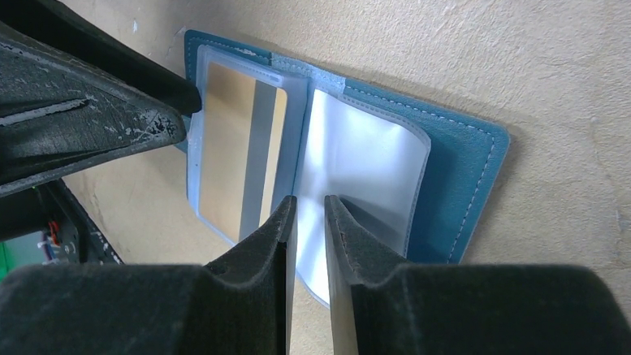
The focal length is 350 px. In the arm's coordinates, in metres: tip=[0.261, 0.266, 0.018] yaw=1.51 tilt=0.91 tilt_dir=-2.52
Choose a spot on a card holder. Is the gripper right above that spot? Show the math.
Card holder: pixel (387, 151)
Going straight down, the gripper lands at: (319, 198)
Gap right in the picture ≈ 0.033 m
Gap up in the picture ≈ 0.025 m
Picture right, in the arm's axes = (cos(yaw), sin(yaw)) = (cos(1.51), sin(1.51)) = (0.061, 0.998)
Picture up, in the arm's axes = (-sin(yaw), cos(yaw)) = (-0.998, 0.061)
Move = gap right × picture right + gap up × picture up = 0.033 × (0.061, 0.998) + 0.025 × (-0.998, 0.061) = (-0.023, 0.034) m
New position = tip + move = (0.261, 0.266) + (-0.023, 0.034) = (0.238, 0.300) m
Length of the move = √((-0.023)² + 0.034²) = 0.041 m
Lined up (within 0.02 m)? 0.041 ≥ 0.02, so no
